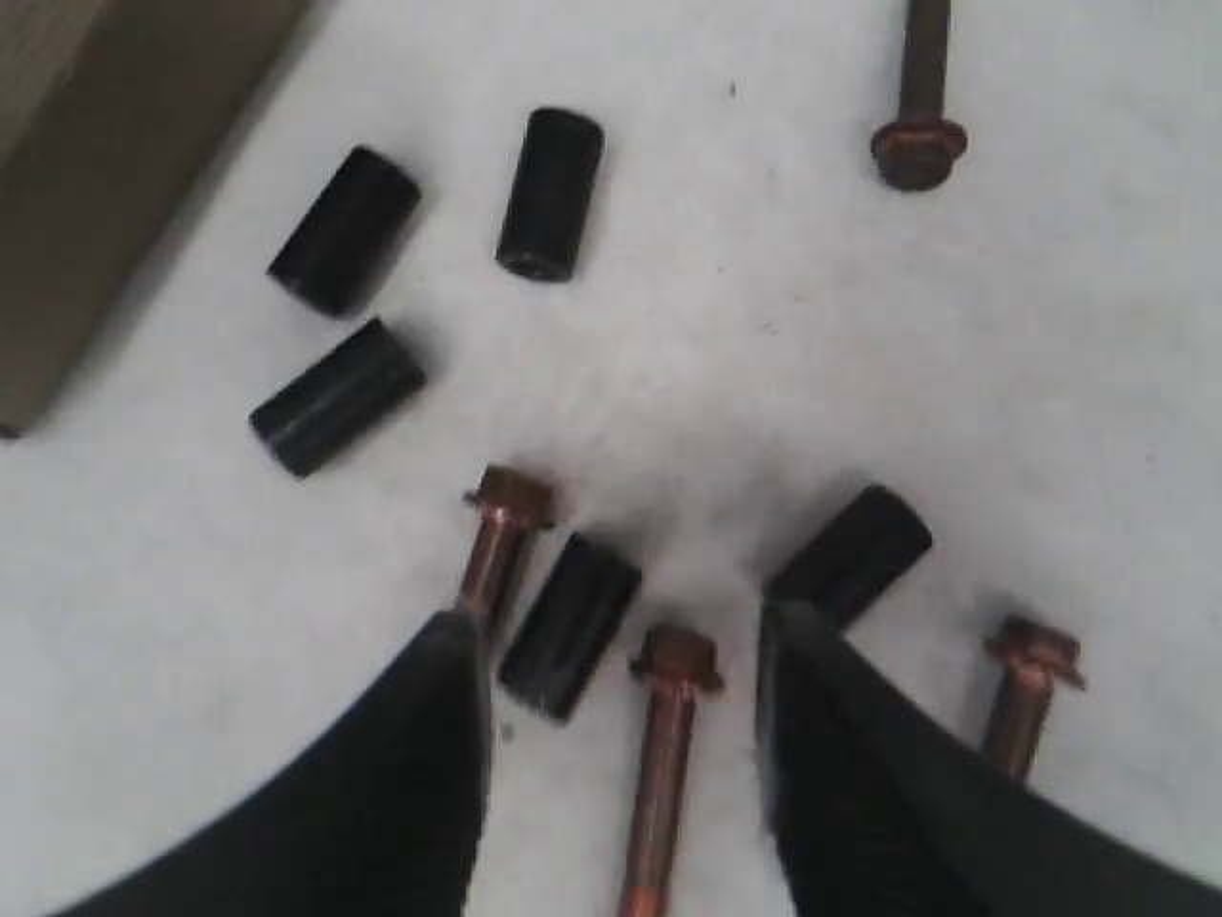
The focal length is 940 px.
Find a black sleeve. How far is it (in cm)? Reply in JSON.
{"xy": [569, 625], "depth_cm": 18.7}
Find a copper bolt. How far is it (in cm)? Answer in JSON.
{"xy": [667, 763], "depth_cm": 19.0}
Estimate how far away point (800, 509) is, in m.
0.205
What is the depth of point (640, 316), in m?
0.209
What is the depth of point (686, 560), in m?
0.203
